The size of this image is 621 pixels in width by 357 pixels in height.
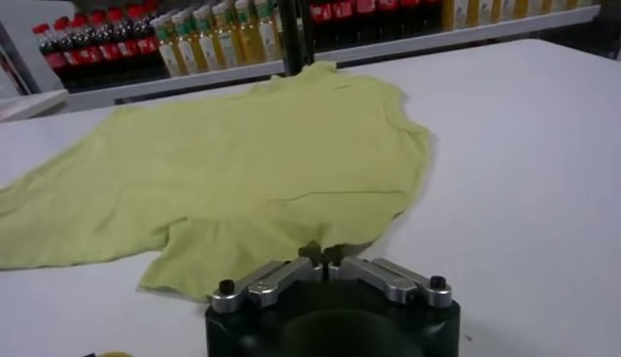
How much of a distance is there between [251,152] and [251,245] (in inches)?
6.61

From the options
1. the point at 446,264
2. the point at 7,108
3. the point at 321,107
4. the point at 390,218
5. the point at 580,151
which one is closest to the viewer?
the point at 446,264

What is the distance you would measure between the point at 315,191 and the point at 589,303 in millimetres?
217

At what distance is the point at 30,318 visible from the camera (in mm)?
246

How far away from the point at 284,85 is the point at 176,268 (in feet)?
1.365

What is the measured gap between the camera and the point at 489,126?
37.8cm

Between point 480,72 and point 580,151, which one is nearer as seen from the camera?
point 580,151

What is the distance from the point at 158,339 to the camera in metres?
0.214

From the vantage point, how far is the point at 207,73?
1.125 metres

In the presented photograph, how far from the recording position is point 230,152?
0.415m

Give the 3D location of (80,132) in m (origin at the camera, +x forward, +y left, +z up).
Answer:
(0.578, 0.424, 0.090)

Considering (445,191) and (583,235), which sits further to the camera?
(445,191)

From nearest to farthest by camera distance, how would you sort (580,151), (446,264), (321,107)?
(446,264)
(580,151)
(321,107)

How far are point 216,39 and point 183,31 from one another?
0.114m

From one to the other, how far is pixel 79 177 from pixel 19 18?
1812mm

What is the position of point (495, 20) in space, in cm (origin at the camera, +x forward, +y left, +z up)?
(100.5, -57.1, 50.7)

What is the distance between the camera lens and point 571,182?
10.94 inches

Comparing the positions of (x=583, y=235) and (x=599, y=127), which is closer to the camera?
(x=583, y=235)

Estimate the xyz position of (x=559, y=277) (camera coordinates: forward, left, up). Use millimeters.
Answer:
(207, -159, -62)

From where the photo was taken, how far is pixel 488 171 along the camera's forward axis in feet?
1.013

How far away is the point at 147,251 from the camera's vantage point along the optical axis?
29.0 centimetres

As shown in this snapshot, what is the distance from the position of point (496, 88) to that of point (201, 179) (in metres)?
0.425

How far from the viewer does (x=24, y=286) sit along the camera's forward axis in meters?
0.276
